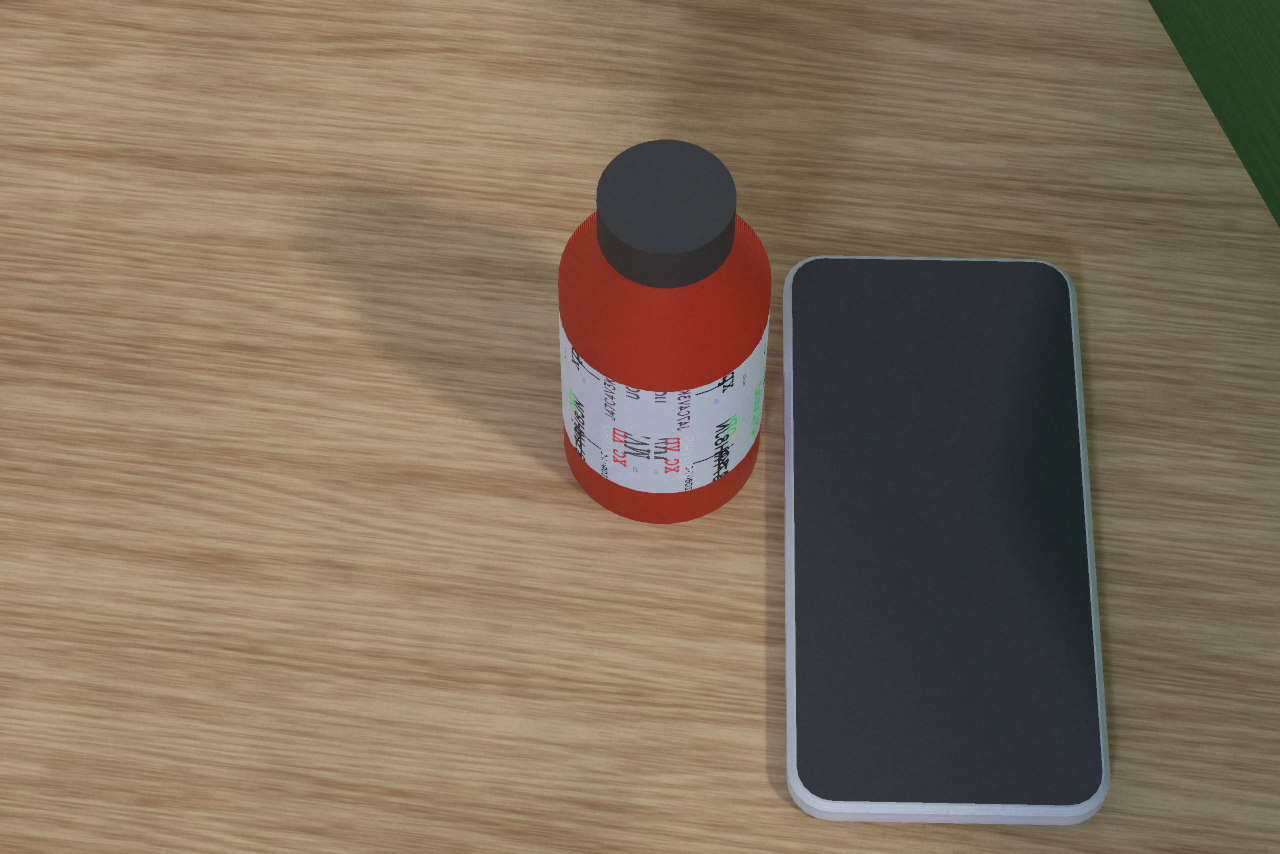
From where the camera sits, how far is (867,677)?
2.159ft

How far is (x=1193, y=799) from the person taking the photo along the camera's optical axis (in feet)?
2.14

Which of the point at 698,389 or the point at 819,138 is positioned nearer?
the point at 698,389

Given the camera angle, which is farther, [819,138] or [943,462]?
[819,138]

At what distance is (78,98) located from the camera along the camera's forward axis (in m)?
0.75

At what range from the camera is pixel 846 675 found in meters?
0.66

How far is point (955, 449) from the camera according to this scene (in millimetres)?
689

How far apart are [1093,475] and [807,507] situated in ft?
0.24

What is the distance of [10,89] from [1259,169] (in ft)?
1.06

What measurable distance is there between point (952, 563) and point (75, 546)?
8.18 inches

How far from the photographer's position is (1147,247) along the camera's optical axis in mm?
730

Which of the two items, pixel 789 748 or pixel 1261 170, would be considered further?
pixel 1261 170

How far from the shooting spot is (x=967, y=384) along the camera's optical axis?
0.70 metres

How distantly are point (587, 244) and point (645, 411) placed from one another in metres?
0.04

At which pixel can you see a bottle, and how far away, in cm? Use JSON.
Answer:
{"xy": [663, 337], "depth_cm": 62.4}

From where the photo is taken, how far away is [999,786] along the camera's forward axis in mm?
644

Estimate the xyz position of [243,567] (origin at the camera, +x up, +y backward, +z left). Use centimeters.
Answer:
(-3.3, -68.2, 9.4)

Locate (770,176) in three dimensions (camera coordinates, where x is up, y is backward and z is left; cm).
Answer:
(6.5, -74.1, -3.4)
